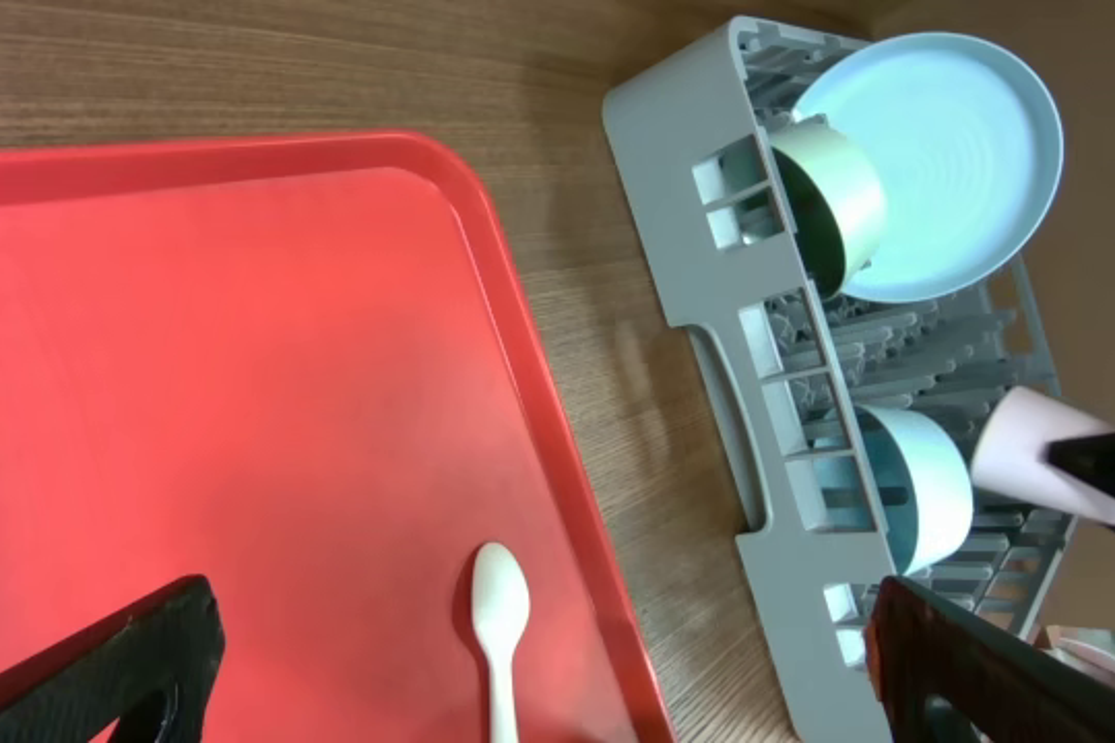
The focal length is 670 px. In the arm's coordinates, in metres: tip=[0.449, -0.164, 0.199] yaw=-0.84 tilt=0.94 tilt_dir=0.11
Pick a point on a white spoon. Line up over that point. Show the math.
White spoon: pixel (500, 595)
Going straight down, the gripper lands at: (208, 568)
Error right in the image ≈ 0.130 m
Error up in the image ≈ -0.013 m
Image right, in the arm's axes = (cos(yaw), sin(yaw)) = (cos(-0.84), sin(-0.84)) = (0.667, -0.745)
Image up, in the arm's axes = (-sin(yaw), cos(yaw)) = (0.745, 0.667)
Move = error right × image right + error up × image up = 0.130 × (0.667, -0.745) + (-0.013) × (0.745, 0.667) = (0.077, -0.106) m
Goal = tip + move = (0.449, -0.164) + (0.077, -0.106) = (0.526, -0.270) m
Length of the move = √(0.077² + (-0.106)²) = 0.131 m
Already lined up (within 0.02 m)? 0.131 ≥ 0.02, so no
